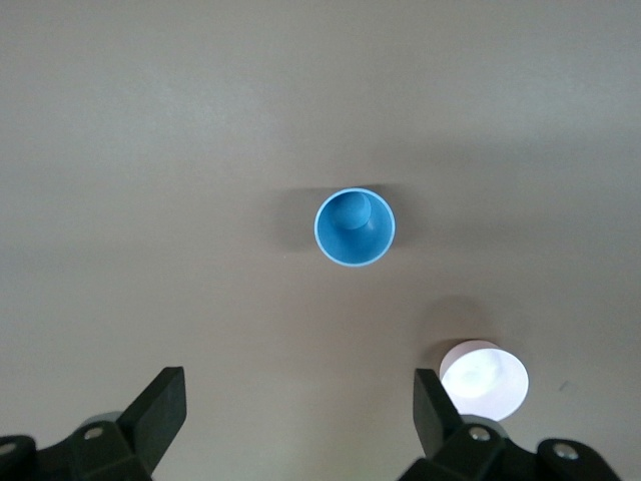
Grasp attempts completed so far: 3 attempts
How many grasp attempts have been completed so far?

So far, 3 grasp attempts have been completed.

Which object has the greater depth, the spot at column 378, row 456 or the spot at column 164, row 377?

It would be the spot at column 378, row 456.

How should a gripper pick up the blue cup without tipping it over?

Close the fingers gently and evenly on opposite sides of the cup, then lift it straight up.

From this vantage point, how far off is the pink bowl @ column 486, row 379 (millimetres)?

Depth: 559 mm.

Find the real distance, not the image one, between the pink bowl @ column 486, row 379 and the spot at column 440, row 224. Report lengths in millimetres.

My estimate is 242 mm.

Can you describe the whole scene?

The view looks down on a plain, light greyish surface with a blue cup near the middle and a pale, round, cup-like object towards the lower right. Two black gripper fingers reach in from the bottom corners, and soft shadows fall around the objects.

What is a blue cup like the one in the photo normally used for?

It is normally used for holding a drink.

